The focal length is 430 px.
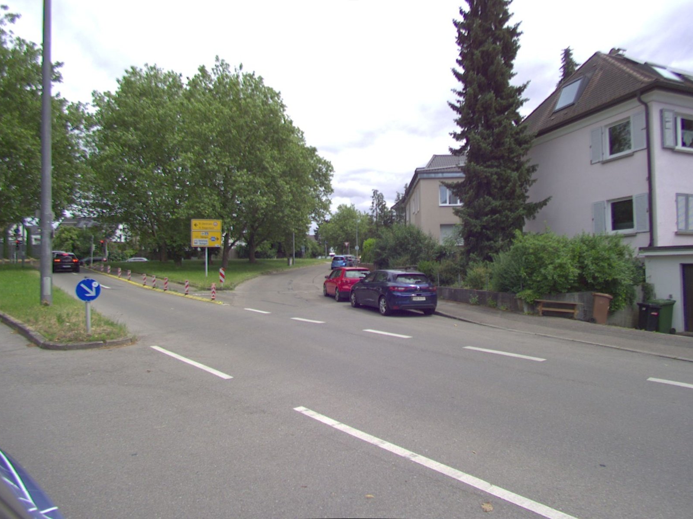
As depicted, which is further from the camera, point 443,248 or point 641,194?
point 443,248

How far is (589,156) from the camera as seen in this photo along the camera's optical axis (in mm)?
16716

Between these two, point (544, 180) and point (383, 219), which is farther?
point (383, 219)

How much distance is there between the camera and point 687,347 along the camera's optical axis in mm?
8127

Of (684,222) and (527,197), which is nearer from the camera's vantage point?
(684,222)

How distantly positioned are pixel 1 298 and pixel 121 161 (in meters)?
26.3

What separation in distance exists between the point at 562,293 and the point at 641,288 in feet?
9.39

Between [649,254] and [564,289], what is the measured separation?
12.2 ft

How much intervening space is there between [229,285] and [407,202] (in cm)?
2058

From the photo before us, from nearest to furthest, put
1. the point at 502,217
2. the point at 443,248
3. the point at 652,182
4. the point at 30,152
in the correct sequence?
the point at 652,182, the point at 502,217, the point at 443,248, the point at 30,152

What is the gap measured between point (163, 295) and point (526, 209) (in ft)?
56.8

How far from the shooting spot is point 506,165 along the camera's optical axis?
17.8 metres

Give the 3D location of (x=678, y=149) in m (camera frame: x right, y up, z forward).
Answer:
(11.44, 3.68, 14.59)

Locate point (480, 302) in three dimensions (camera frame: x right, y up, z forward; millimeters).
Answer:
(4679, -1437, 14932)

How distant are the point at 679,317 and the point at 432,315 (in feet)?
25.2

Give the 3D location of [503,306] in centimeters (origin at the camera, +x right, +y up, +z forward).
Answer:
(509, -148, 1386)

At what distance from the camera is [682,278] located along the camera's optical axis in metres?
13.4

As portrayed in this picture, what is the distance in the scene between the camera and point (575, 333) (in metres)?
10.1

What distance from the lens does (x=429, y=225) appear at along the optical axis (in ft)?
101

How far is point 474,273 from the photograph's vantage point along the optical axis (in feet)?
52.2

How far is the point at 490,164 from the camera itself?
17750 millimetres

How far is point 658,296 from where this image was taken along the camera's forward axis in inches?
544

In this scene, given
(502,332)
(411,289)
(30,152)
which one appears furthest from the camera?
(30,152)
